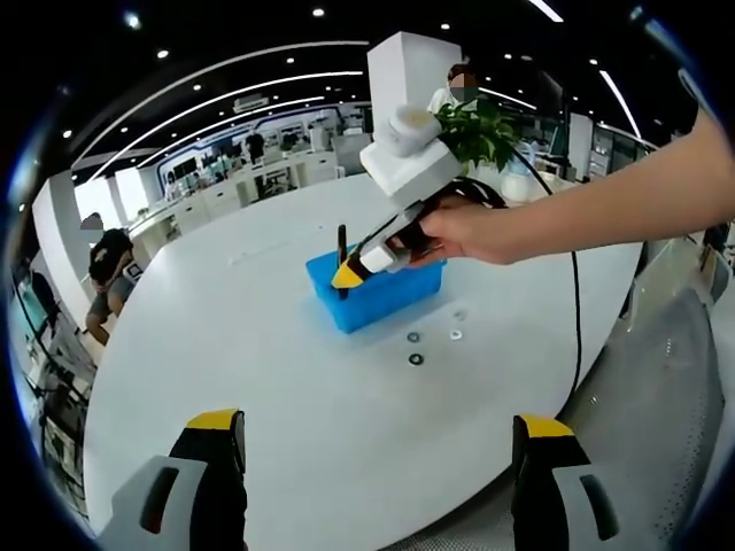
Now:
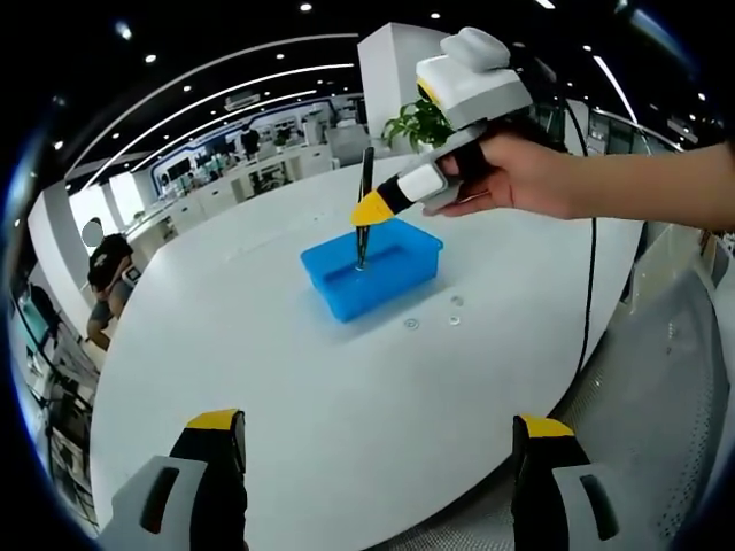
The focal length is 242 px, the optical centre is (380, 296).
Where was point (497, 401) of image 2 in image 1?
[496, 415]
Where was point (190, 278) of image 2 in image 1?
[192, 279]
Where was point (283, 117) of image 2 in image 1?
[289, 122]
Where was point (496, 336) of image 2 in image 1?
[497, 352]
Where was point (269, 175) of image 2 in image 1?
[274, 179]
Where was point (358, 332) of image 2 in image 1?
[362, 342]
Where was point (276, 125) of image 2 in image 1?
[282, 130]
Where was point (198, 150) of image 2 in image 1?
[204, 151]
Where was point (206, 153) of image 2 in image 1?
[212, 153]
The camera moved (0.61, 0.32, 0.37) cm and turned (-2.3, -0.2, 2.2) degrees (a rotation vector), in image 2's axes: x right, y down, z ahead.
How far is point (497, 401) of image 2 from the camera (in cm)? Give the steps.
Match in image 1: (496, 415)
Lens distortion: too large to triangulate
Estimated depth ~ 19.7 cm
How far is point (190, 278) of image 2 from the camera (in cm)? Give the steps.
Match in image 1: (192, 279)
Lens distortion: too large to triangulate
Estimated depth ~ 45.9 cm
